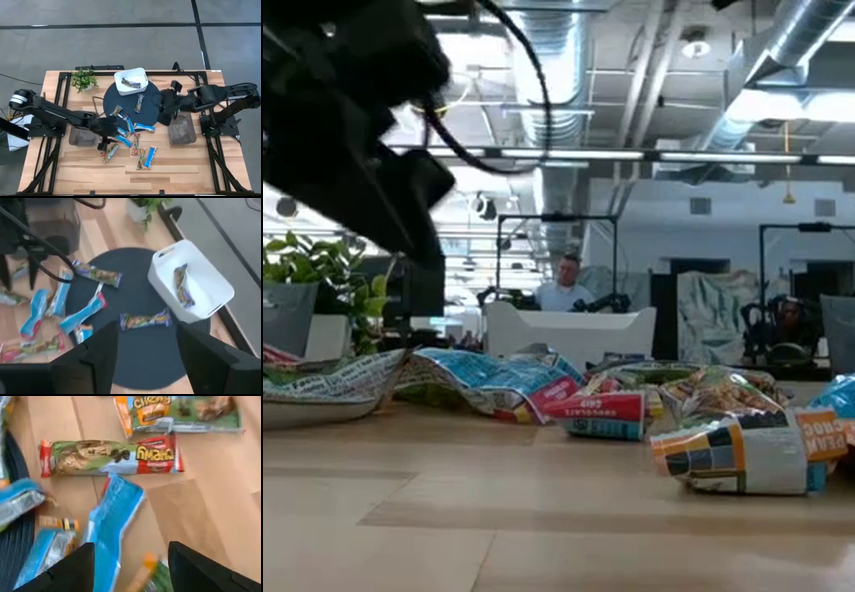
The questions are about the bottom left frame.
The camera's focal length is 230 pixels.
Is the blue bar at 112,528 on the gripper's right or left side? The blue bar at 112,528? left.
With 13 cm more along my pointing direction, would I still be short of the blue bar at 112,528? Nope
